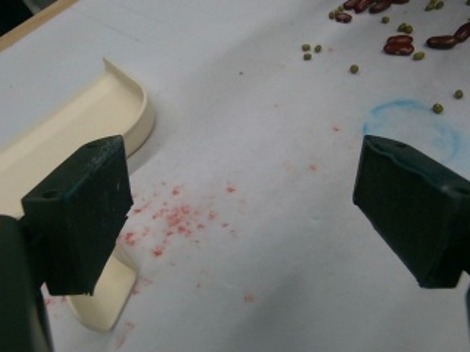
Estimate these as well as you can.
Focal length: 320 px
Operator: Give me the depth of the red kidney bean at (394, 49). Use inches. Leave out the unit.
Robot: 7.8
